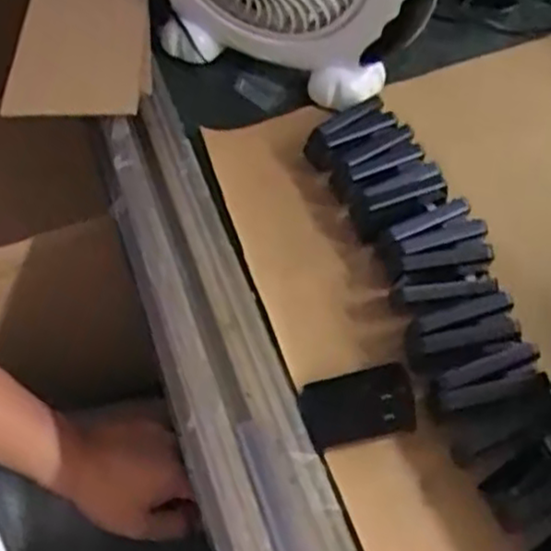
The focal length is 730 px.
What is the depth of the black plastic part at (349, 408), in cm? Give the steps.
Endpoints: (302, 420), (413, 394)
Physical span ~ 7.0 cm
Span in the image = sqrt((413 - 302)**2 + (420 - 394)**2) = 114 px
Depth = focal length * physical span / span in the image = 730 * 7.0 / 114 = 44.8 cm
